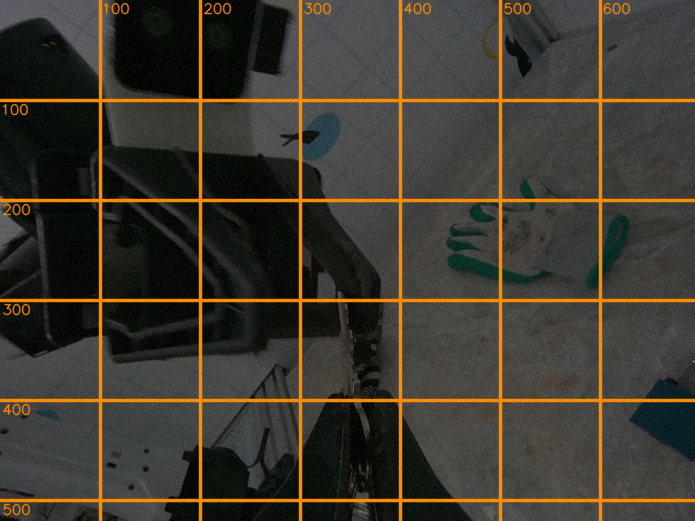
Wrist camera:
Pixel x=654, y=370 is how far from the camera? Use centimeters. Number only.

29.1

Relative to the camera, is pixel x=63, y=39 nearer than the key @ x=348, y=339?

no

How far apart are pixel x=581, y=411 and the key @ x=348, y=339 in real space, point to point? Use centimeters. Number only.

28.6

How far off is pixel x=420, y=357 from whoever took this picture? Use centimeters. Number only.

48.5

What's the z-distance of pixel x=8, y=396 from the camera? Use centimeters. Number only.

64.5

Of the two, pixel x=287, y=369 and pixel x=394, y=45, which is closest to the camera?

pixel x=394, y=45

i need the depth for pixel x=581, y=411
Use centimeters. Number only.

31.3

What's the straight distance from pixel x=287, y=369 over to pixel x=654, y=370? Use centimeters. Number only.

59.3

